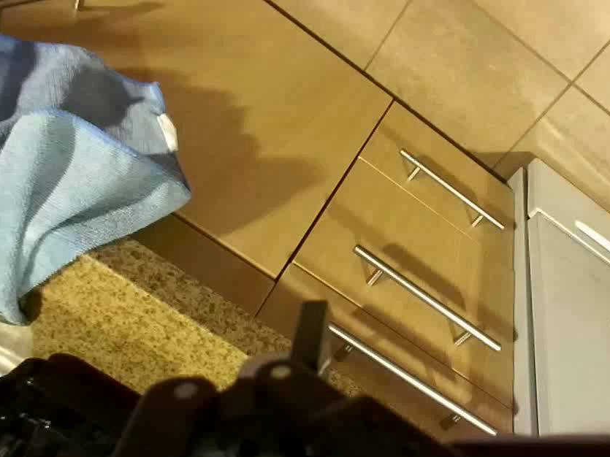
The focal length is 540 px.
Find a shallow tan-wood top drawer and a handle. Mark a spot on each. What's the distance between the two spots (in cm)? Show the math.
Shallow tan-wood top drawer: at (399, 155), depth ≈ 89.5 cm
Handle: at (383, 269), depth ≈ 59.3 cm
Gap in the image plane ≈ 18.9 cm
Depth gap = 89.5 - 59.3 = 30.2 cm
Straight-line distance = √(gap in the image plane² + depth gap²) = √(18.9² + 30.2²) = 35.6 cm
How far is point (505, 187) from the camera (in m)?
1.092
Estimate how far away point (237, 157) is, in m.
0.628
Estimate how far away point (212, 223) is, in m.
0.534
